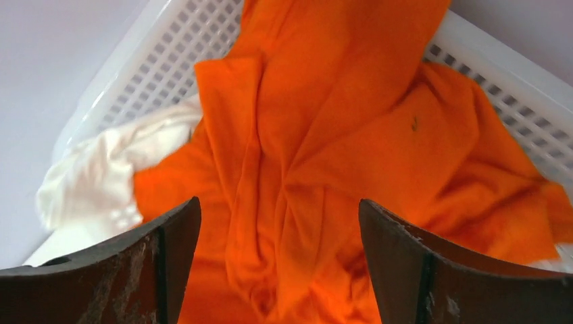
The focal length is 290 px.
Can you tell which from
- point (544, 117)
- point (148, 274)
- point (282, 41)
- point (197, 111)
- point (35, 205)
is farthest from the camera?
point (35, 205)

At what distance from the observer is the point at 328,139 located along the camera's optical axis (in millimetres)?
201

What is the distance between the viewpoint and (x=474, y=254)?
0.081 metres

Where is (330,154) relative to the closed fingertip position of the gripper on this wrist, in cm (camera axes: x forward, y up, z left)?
(4.8, 2.7, -3.3)

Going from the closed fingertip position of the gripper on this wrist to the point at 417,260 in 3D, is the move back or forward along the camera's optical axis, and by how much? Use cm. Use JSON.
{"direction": "back", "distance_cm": 6.5}

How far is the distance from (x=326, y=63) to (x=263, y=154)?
0.262 ft

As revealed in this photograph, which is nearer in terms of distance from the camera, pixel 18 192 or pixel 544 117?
pixel 544 117

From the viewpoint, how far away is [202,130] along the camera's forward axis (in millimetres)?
228

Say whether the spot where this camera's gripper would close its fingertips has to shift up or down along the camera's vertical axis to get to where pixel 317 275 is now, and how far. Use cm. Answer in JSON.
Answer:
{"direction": "down", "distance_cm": 5.3}

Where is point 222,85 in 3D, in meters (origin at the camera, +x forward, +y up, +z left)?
(0.230, 0.062, 0.050)

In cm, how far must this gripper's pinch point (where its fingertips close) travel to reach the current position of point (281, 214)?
5.3

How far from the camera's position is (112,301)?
0.233 ft

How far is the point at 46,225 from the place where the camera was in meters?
0.204

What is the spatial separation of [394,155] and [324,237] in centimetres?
7.0

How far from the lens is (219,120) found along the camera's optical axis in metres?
0.226

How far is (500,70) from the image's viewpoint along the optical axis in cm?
15.3

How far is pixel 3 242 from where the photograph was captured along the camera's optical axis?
1.065 ft

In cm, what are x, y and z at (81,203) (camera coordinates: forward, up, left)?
(21.5, -2.9, 15.2)

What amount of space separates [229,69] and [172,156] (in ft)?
0.269

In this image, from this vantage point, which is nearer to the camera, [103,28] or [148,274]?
[148,274]

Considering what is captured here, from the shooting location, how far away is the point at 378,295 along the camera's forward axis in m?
0.117

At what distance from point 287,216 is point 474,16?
0.548ft

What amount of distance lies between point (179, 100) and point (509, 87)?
24.1 centimetres

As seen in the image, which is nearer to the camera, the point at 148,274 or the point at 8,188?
the point at 148,274

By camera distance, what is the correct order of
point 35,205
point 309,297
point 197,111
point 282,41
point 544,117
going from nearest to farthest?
point 544,117
point 309,297
point 282,41
point 197,111
point 35,205

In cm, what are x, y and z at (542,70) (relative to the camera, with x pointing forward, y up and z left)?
(14.9, 4.8, -13.2)

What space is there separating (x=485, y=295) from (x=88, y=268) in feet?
0.273
